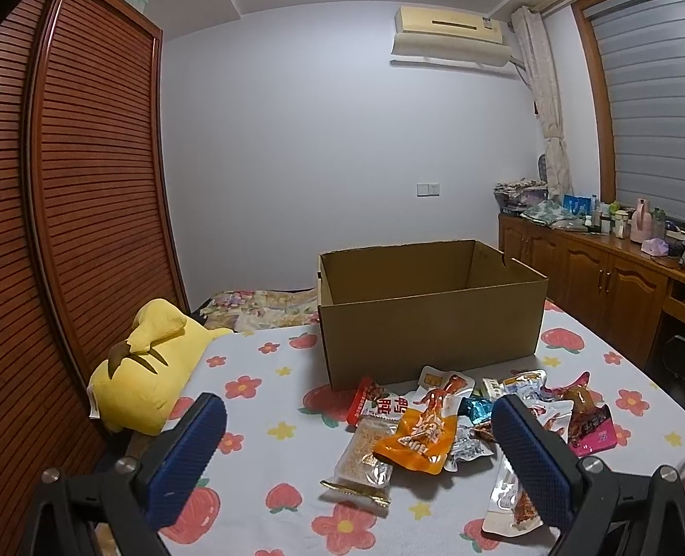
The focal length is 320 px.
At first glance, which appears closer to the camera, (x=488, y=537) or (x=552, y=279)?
(x=488, y=537)

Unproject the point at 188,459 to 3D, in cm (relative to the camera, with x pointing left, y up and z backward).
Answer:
(4.6, -5.1, -7.2)

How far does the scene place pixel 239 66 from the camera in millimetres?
1817

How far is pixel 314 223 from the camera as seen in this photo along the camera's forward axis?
2.205m

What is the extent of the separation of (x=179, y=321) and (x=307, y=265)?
1.601m

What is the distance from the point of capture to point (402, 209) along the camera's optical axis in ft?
7.252

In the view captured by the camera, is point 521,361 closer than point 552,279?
Yes

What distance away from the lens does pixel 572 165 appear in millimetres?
1696

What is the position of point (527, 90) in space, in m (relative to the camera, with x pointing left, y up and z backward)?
(-1.460, 1.570, -1.923)

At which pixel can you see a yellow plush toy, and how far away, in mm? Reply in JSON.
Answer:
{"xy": [148, 365], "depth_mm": 578}

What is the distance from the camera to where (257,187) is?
6.890 feet

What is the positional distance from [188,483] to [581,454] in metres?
0.344

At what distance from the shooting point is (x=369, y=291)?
589 mm

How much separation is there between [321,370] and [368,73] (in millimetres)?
2153

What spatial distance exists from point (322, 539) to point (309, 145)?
2166mm

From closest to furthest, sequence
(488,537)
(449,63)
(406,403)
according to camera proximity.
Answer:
1. (488,537)
2. (406,403)
3. (449,63)

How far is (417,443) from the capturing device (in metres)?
0.257

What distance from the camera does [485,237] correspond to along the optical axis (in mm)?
2302

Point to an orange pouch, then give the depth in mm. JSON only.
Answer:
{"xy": [422, 439], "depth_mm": 259}
